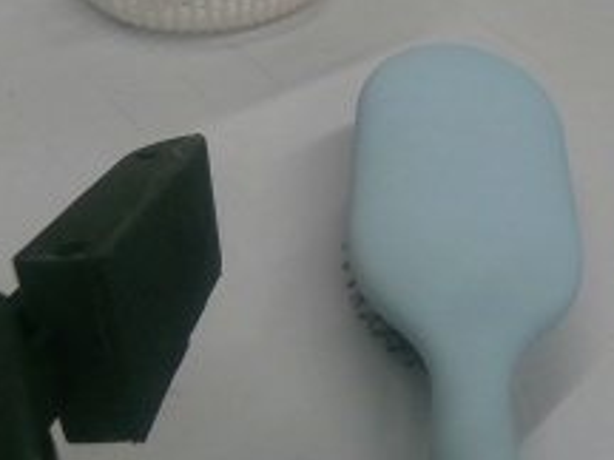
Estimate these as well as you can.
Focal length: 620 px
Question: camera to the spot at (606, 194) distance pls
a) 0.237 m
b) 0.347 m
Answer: a

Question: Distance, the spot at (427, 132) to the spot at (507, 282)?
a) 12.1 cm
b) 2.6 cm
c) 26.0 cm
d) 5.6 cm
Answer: d

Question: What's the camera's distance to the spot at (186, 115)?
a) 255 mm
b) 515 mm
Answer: a

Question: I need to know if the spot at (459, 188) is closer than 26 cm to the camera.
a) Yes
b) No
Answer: a

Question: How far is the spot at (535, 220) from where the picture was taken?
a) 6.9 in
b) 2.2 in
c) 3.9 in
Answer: a

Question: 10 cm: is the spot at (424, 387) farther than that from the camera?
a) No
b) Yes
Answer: b

